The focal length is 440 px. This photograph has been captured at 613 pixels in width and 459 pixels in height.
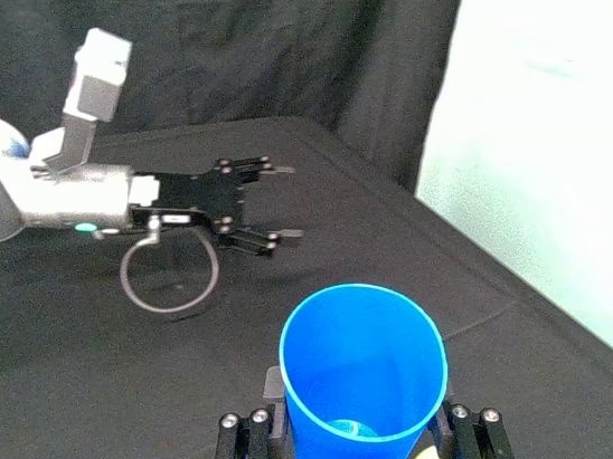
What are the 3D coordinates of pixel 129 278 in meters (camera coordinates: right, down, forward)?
(-0.186, 0.052, 0.470)

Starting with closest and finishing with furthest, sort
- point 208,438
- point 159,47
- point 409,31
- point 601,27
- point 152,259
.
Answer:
point 208,438, point 152,259, point 601,27, point 159,47, point 409,31

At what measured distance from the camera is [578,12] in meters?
0.635

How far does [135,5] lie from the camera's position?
67.7 centimetres

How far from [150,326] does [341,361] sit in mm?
282

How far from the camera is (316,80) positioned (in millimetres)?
849

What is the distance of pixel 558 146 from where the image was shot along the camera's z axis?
703 mm

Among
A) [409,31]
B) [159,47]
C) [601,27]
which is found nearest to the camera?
[601,27]

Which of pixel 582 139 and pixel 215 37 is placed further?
pixel 215 37

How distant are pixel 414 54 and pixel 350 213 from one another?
400 millimetres

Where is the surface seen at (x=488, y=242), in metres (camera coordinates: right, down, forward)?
(0.372, 0.028, 0.883)

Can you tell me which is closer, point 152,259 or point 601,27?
point 152,259

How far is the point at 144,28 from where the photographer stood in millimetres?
700

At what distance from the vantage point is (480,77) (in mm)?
819

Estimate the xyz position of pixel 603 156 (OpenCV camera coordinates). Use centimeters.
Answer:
(44.7, -11.0, 64.1)

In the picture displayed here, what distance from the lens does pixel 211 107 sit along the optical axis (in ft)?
2.660

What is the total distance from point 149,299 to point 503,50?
0.706 meters

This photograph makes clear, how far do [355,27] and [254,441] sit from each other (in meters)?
0.799

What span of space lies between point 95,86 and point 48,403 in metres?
0.243

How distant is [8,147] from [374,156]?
705mm

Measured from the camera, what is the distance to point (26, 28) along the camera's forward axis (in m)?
0.649

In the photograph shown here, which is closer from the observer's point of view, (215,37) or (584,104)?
(584,104)

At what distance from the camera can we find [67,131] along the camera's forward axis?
1.052 ft
